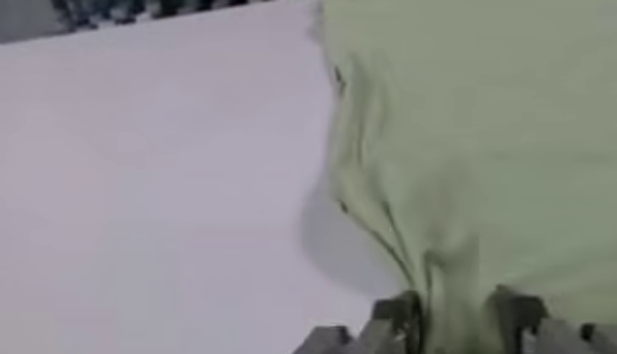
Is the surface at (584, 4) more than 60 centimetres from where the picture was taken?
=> no
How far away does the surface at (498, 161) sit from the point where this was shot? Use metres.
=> Somewhere near 0.315 metres.
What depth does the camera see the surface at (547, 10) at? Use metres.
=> Looks like 0.445 metres.
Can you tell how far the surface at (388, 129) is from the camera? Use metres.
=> 0.359 metres, roughly.
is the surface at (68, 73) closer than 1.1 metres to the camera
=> yes
